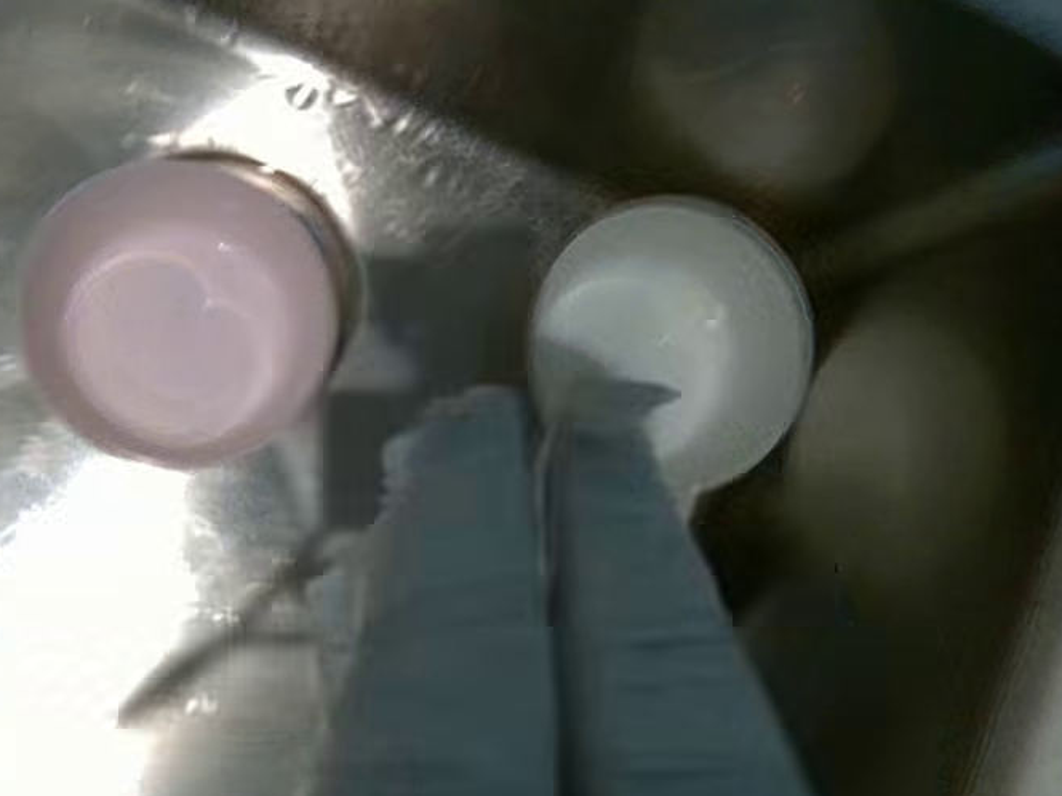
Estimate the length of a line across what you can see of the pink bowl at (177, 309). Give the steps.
Physical size ≈ 13.5 cm
Edges: (19, 309), (357, 309)
Apparent size = 357 - 19 = 338 px
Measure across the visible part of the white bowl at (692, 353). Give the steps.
Physical size ≈ 11.9 cm
Edges: (557, 258), (792, 424)
Apparent size = √((792 - 557)² + (424 - 258)²) = 288 px
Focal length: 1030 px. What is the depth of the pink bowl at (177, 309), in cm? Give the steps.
Depth = focal length × physical size / apparent size = 1030 × 13.5 / 338 = 41.1 cm
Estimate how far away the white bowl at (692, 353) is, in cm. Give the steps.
Depth = focal length × physical size / apparent size = 1030 × 11.9 / 288 = 42.6 cm
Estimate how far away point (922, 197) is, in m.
0.35
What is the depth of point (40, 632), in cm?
40.9
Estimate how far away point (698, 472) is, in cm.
43.4
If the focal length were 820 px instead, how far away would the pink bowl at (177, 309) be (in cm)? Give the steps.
Depth = focal length × physical size / apparent size = 820 × 13.5 / 338 = 32.8 cm
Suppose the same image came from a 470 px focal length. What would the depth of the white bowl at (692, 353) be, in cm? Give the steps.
Depth = focal length × physical size / apparent size = 470 × 11.9 / 288 = 19.4 cm
